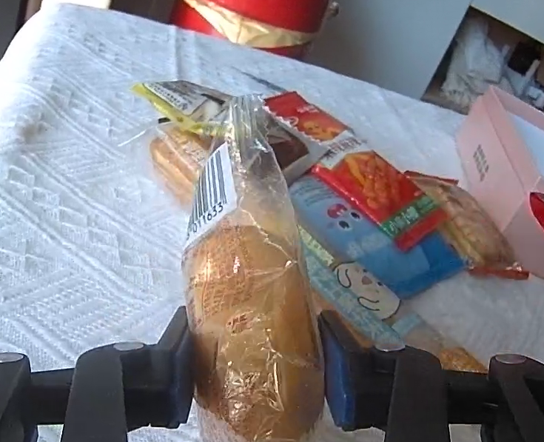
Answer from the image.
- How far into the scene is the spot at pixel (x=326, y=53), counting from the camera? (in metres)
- The distance between the lens and the spot at pixel (x=326, y=53) is 1.43 metres.
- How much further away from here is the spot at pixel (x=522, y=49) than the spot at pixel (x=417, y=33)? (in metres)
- Behind the spot at pixel (x=417, y=33), at a greater camera distance, sits the spot at pixel (x=522, y=49), by 0.46 metres.
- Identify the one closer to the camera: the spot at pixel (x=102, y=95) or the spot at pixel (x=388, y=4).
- Of the spot at pixel (x=102, y=95) and the spot at pixel (x=388, y=4), the shallower in depth is the spot at pixel (x=102, y=95).
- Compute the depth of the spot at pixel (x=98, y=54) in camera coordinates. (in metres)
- The depth of the spot at pixel (x=98, y=54) is 0.38 metres.
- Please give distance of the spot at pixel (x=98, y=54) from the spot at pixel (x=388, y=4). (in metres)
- As the crow flies, the spot at pixel (x=98, y=54) to the spot at pixel (x=388, y=4) is 1.17 metres.
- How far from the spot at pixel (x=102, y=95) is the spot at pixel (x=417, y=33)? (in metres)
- Going straight from the spot at pixel (x=417, y=33) to the spot at pixel (x=102, y=95) covers 1.28 metres.
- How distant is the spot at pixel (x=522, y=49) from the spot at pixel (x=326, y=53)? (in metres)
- The distance of the spot at pixel (x=326, y=53) from the spot at pixel (x=522, y=49) is about 0.96 metres.
